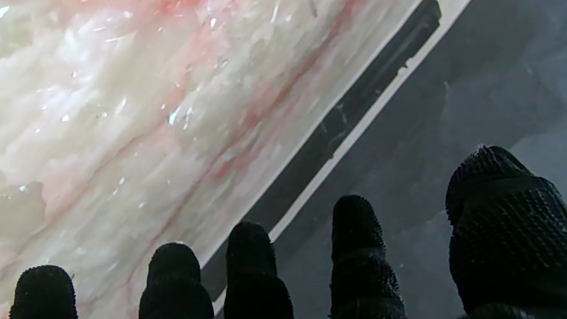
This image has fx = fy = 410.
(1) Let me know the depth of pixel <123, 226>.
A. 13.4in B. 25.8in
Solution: A
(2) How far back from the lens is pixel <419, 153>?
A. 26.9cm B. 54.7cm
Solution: B
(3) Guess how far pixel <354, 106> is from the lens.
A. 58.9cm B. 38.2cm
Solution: A
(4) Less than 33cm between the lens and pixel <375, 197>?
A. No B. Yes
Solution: A
